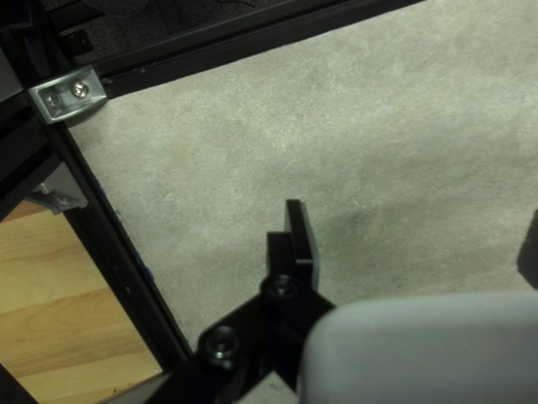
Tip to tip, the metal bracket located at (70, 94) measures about 3.4 centimeters.
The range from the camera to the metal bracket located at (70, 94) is 21.4 centimeters.
